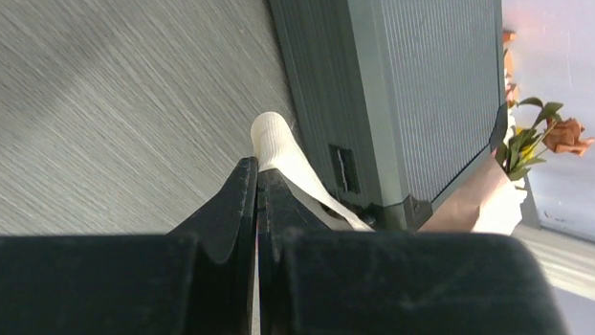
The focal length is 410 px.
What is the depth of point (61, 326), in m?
0.029
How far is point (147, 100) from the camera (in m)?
0.284
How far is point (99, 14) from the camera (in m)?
0.256
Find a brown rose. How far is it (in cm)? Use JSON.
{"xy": [561, 140], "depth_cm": 47.8}
